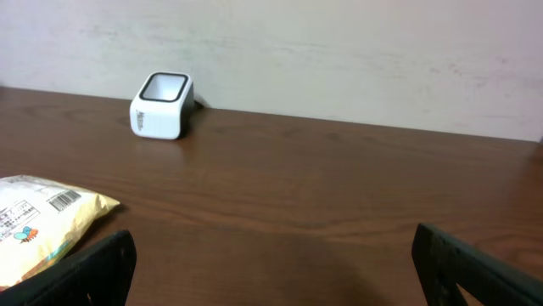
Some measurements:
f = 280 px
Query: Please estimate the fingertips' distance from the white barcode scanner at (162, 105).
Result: Approx. 0.410 m
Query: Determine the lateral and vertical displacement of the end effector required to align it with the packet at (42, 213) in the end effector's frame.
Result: Left 0.216 m, down 0.090 m
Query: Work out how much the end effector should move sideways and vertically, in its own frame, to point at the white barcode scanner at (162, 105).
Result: Left 0.177 m, down 0.047 m
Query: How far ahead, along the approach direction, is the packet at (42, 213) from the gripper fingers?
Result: Approx. 0.138 m
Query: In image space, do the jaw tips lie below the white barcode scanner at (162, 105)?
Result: Yes
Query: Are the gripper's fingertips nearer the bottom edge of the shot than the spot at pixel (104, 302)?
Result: No
